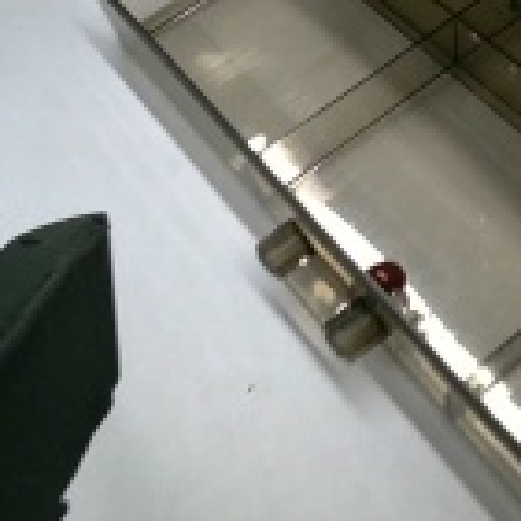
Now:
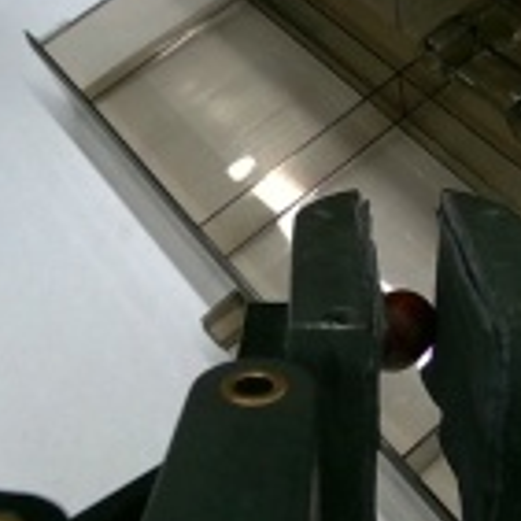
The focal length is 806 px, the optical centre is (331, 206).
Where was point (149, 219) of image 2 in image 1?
[198, 155]
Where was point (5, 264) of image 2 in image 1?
[53, 193]
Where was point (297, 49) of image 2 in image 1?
out of view
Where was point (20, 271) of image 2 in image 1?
[68, 200]
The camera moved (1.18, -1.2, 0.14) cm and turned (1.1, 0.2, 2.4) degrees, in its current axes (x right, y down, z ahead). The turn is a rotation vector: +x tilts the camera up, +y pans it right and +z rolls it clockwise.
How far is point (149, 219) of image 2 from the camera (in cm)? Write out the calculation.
In image 1: (198, 155)
Lens distortion: small
Corrected for the turn = (198, 155) rotated by (-1.1, -0.2, -2.4) degrees = (194, 176)
Disparity in x = 194 - 149 = 45 px
Pixels from centre = 194 - 331 = -137 px
Depth = (focal length · move right - pixels from centre · move ahead) / disparity = (806 · 1.18 - (-137) · 0.14) / 45 = (951.08 - (-19.18)) / 45 = 970.26 / 45 = 21.6 cm
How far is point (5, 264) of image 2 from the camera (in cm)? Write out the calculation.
In image 1: (53, 193)
Lens distortion: small
Corrected for the turn = (53, 193) rotated by (-1.1, -0.2, -2.4) degrees = (50, 220)
Disparity in x = 50 - 5 = 45 px
Pixels from centre = 50 - 331 = -281 px
Depth = (focal length · move right - pixels from centre · move ahead) / disparity = (806 · 1.18 - (-281) · 0.14) / 45 = (951.08 - (-39.34)) / 45 = 990.42 / 45 = 22.0 cm
